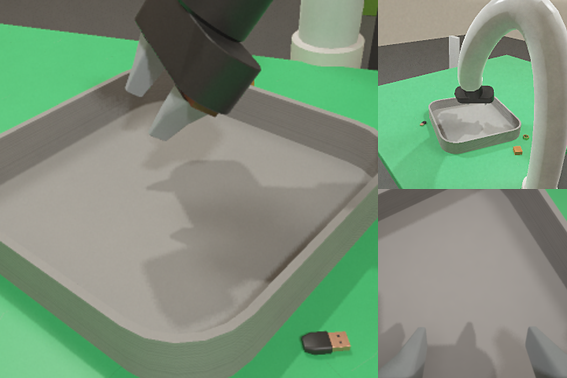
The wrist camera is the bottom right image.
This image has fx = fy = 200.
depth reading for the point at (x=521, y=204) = 221 mm.
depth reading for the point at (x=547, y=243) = 219 mm.
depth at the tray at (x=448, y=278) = 204 mm.
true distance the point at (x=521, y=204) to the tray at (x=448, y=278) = 116 mm.
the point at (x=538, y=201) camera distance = 196 mm.
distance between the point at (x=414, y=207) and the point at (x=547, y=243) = 150 mm.
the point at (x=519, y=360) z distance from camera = 206 mm.
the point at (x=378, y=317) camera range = 188 mm.
